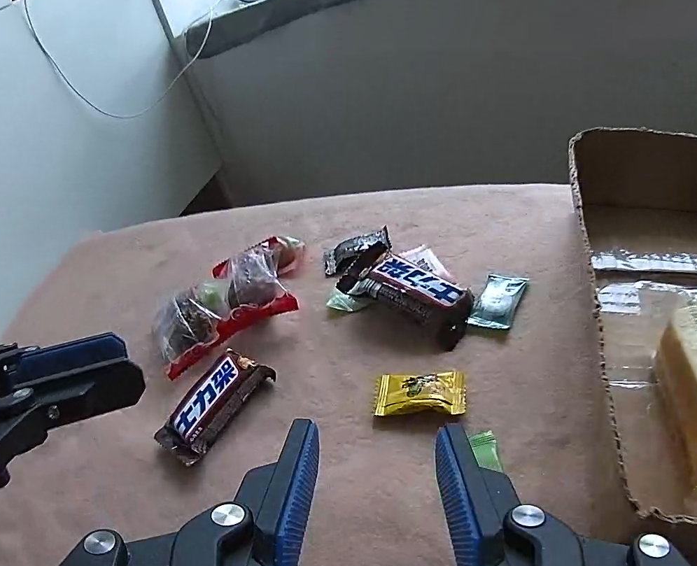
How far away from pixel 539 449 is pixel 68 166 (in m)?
0.69

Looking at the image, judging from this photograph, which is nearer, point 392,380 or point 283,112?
point 392,380

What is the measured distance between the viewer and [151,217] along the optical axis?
733 mm

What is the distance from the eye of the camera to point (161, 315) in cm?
30.2

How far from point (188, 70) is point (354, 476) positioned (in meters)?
0.85

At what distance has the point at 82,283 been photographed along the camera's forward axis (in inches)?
17.10

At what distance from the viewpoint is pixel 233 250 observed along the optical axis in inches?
14.73

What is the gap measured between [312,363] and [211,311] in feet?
0.29

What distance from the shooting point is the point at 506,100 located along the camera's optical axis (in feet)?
2.21

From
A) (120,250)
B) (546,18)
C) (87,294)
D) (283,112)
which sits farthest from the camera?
(283,112)

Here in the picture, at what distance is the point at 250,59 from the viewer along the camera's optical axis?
73.1 cm

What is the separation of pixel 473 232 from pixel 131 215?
0.61 m

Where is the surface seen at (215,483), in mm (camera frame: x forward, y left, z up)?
(207, 73, -106)

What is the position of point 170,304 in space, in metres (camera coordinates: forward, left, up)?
(0.295, 0.129, -0.014)

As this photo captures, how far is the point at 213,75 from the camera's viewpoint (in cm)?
77.0

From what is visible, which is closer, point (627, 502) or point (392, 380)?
point (627, 502)

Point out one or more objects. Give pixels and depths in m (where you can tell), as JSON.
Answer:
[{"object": "cardboard box", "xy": [597, 301], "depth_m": 0.148}, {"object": "teal packet", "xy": [500, 300], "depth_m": 0.243}, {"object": "yellow candy", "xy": [419, 394], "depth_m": 0.207}, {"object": "green candy", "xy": [483, 450]}]

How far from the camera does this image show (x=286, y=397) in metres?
0.24
